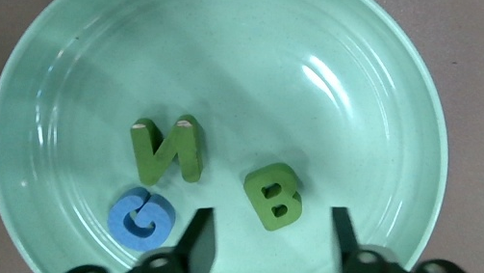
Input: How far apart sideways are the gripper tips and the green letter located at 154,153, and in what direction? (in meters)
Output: left: 0.056
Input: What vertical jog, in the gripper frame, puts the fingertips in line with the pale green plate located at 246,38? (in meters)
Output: up: 0.082
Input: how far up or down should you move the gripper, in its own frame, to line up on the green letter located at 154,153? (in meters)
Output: up: 0.028
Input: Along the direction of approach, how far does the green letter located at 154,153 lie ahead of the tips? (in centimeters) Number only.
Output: 1.5
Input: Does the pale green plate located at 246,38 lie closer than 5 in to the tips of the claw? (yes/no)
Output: yes
